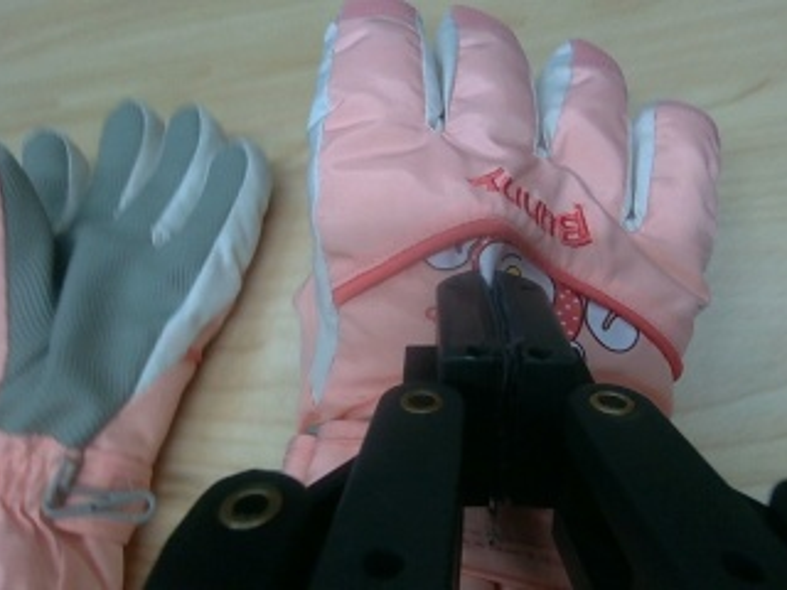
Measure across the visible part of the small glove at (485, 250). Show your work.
Physical span ≈ 9.0 cm
Edge pixels: (317, 238), (704, 266)
Span in the image = sqrt((704 - 317)^2 + (266 - 238)^2) = 388 px
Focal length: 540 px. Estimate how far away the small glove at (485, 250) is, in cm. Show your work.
Depth = focal length * physical span / span in the image = 540 * 9.0 / 388 = 12.5 cm
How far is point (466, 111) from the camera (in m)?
0.13
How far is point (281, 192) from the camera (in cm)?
22.6
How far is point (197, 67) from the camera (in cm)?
28.3
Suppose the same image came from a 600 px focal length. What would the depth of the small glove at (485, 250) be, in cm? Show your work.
Depth = focal length * physical span / span in the image = 600 * 9.0 / 388 = 13.9 cm
